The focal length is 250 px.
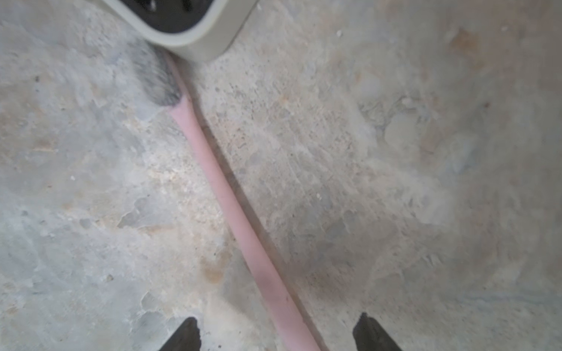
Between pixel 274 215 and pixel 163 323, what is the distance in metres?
0.077

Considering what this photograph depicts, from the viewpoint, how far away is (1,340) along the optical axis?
0.130 m

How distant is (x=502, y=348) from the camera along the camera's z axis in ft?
0.362

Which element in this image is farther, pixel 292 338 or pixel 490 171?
pixel 292 338

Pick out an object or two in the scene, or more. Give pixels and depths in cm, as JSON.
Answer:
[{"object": "table", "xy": [435, 141], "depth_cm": 9.5}, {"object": "pink toothbrush", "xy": [241, 228], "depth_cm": 10.7}]

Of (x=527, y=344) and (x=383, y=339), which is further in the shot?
(x=527, y=344)

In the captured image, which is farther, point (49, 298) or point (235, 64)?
point (49, 298)

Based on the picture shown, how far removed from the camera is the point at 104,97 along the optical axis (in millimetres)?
100

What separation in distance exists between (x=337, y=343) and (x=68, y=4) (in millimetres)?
170

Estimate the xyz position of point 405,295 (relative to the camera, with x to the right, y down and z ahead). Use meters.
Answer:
(0.054, 0.049, 0.108)

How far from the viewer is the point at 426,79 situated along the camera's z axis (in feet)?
0.298

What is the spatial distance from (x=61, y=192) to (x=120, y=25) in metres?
0.071

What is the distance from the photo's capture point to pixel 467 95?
0.091 meters

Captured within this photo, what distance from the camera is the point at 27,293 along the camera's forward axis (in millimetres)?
122

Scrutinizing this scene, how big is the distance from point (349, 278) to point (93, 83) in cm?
12.8

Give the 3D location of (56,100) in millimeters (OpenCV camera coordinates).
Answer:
(-90, -28, 101)

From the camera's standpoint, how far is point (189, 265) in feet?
0.370

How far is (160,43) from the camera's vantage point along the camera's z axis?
80 mm
